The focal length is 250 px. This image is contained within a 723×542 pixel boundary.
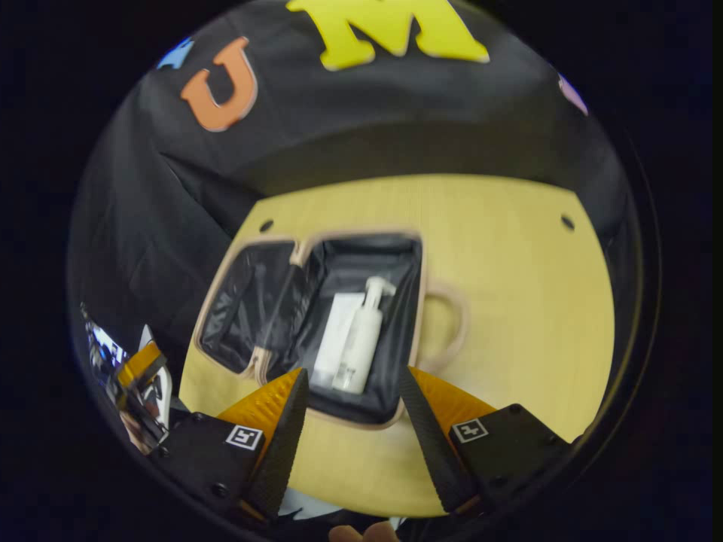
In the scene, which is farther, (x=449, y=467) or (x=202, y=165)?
(x=202, y=165)

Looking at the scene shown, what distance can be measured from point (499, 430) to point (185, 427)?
12.1 cm

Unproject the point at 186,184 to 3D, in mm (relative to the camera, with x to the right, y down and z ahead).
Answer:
(-464, -284, 508)

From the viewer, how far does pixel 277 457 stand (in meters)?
0.06

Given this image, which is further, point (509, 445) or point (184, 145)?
point (184, 145)

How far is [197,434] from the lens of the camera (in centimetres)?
5.5

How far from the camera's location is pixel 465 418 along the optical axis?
8.1 centimetres

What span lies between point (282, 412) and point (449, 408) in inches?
3.00

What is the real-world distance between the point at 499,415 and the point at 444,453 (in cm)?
2.9

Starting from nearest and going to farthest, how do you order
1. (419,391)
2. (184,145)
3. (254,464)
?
(254,464) → (419,391) → (184,145)

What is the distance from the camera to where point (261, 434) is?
0.07 meters

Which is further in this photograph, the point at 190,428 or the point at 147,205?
the point at 147,205

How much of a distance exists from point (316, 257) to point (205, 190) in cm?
44.1

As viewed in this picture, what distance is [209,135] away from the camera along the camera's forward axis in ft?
1.41

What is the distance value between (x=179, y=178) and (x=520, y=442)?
2.543 ft

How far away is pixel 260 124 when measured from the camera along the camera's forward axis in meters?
0.47

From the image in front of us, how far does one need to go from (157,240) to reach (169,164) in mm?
313

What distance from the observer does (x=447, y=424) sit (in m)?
0.08

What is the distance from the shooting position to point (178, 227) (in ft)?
1.99

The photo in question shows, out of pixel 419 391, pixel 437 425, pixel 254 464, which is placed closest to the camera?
pixel 254 464

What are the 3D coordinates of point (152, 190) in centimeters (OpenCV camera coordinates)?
(-56.6, -27.7, 46.1)

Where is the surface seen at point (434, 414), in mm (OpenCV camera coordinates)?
(33, 69, 87)

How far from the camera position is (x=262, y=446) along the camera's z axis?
61 mm
